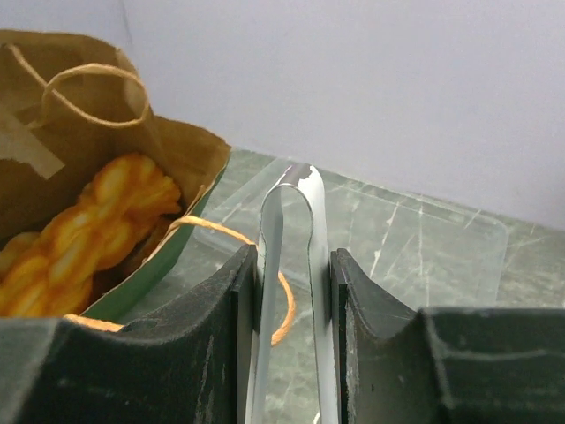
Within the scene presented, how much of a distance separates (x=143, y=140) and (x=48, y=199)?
0.090 meters

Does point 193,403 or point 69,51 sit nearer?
point 193,403

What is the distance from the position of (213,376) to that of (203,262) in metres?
0.421

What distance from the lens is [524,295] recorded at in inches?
17.68

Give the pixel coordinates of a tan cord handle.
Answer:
[231, 237]

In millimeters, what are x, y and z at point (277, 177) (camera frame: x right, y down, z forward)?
(-7, -59, 648)

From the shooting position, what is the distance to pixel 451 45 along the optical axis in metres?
0.487

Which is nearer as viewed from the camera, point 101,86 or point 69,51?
point 69,51

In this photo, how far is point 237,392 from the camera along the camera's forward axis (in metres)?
0.115

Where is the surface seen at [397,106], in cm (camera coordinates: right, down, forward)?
(17.4, -15.8, 56.2)

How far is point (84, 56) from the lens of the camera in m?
0.273

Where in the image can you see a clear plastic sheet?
(407, 238)

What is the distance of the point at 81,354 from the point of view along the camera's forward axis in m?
0.044

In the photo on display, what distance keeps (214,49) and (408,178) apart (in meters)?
0.387

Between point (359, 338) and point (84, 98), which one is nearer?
point (359, 338)

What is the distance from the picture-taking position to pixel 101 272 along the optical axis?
337 millimetres

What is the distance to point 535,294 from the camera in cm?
45.0

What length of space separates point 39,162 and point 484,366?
1.059 ft

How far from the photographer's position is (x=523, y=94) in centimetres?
47.8
